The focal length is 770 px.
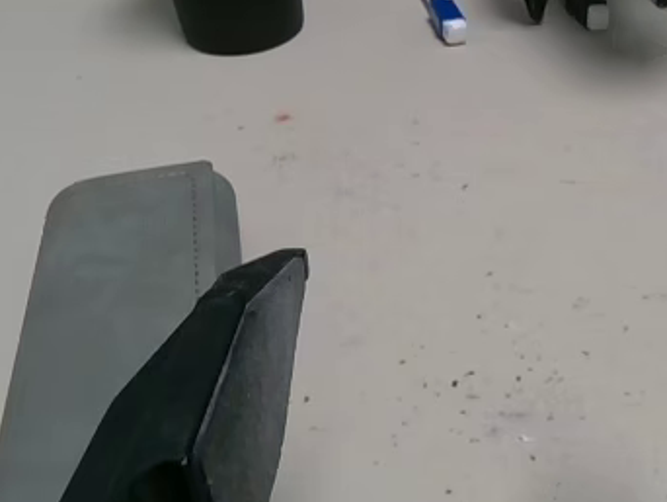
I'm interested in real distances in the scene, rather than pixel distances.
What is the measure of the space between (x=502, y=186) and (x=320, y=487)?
0.416 ft

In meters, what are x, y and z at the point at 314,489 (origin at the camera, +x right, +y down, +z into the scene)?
(-0.004, 0.057, 0.191)

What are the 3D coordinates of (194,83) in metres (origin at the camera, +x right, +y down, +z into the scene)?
(-0.061, -0.075, 0.349)

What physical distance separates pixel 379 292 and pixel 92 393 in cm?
8.7

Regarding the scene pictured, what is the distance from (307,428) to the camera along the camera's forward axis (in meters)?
0.204

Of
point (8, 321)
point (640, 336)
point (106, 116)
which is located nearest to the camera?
point (640, 336)

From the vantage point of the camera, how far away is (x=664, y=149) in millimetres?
270

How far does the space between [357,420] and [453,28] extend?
20.8 cm

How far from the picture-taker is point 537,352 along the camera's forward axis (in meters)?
0.210

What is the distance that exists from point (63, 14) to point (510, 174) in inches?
10.75

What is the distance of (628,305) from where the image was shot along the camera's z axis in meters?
0.218

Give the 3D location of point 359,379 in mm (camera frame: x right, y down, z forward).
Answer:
(8, 35, 213)

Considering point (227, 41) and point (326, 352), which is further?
point (227, 41)

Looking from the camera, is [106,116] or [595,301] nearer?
[595,301]

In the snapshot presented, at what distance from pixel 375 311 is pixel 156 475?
0.513 ft

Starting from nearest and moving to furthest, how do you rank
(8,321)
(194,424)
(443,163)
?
(194,424)
(8,321)
(443,163)

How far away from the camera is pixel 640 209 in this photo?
0.813ft

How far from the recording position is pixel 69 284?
21.8 cm

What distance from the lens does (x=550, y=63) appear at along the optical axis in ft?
1.075

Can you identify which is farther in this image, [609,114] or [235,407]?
[609,114]

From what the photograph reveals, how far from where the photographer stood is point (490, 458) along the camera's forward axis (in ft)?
0.621

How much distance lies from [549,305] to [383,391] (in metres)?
0.056

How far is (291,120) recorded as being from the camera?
1.042 feet
